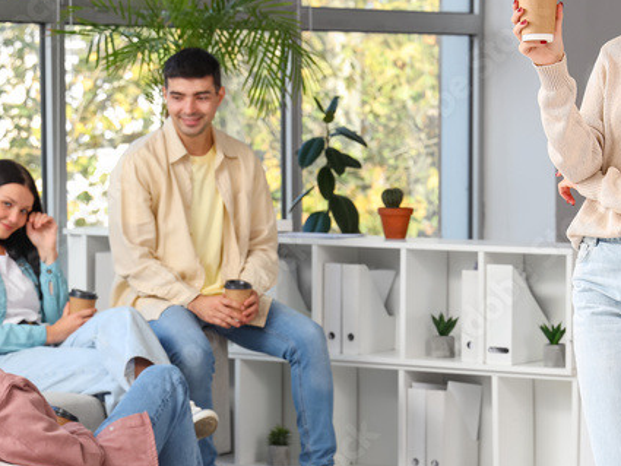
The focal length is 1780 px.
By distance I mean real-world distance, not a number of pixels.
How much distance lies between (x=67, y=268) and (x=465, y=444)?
5.28 feet

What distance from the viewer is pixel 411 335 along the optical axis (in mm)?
5851

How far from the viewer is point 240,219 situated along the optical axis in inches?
217

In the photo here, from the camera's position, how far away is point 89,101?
22.1 ft

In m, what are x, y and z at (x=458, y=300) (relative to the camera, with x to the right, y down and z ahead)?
(0.50, 0.23, 5.98)

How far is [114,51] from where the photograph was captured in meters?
6.15

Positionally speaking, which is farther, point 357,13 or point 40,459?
point 357,13

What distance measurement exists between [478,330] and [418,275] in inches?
12.6

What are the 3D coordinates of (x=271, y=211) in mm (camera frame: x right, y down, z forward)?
(-124, -68, 5621)

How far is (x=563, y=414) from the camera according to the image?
573 cm

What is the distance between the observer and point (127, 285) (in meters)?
5.46

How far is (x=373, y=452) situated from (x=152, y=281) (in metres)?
1.16

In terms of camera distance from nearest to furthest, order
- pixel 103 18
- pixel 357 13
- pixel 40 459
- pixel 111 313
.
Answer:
pixel 40 459 < pixel 111 313 < pixel 103 18 < pixel 357 13

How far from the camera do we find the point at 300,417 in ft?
17.9

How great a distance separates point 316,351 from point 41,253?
0.90 meters

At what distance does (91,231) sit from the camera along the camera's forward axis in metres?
6.23

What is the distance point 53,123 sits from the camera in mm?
6576

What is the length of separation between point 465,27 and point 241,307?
3.60 m

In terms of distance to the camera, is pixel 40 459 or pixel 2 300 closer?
pixel 40 459

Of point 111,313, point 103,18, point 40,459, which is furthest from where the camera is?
point 103,18

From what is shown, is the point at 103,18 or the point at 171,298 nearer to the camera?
the point at 171,298

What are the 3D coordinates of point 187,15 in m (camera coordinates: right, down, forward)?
(-0.42, -0.75, 6.19)

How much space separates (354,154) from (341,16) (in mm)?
629
